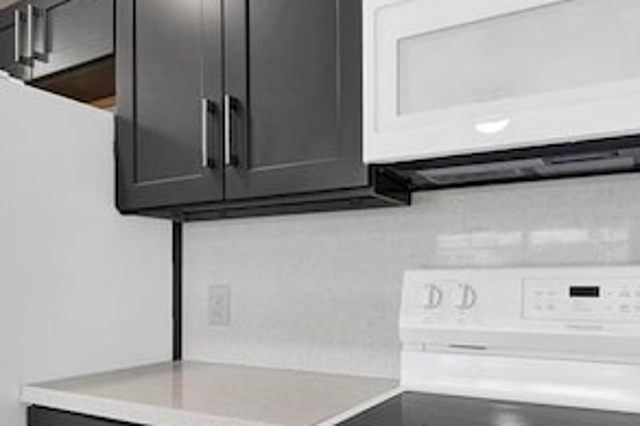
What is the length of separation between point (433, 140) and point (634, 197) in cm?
51

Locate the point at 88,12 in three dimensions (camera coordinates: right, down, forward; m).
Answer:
(-0.73, -0.62, 1.87)

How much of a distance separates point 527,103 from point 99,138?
1116 mm

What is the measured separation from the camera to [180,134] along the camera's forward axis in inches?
64.9

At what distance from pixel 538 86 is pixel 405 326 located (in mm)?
614

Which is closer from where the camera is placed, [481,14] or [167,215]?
[481,14]

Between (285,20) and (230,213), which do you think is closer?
(285,20)

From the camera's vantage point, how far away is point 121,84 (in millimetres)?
1771

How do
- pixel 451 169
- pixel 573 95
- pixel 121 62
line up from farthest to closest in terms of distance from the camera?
pixel 121 62, pixel 451 169, pixel 573 95

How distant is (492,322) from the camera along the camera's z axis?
57.2 inches

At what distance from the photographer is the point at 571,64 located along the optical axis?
48.0 inches

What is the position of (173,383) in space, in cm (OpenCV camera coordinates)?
(-39, 45, 153)

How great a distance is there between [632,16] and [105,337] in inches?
55.5

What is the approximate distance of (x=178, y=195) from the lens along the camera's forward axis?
5.36 ft

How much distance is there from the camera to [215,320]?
1.93m

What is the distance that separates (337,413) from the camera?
48.2 inches

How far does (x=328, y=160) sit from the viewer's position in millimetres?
1453

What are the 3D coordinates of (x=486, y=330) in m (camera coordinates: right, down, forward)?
(0.36, 0.27, 1.45)

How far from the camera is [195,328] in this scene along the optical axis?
1.96m

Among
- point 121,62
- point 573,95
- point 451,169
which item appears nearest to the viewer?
point 573,95

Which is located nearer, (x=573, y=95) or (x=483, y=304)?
(x=573, y=95)

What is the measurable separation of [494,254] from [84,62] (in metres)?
1.33

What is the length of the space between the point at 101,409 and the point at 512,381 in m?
0.92
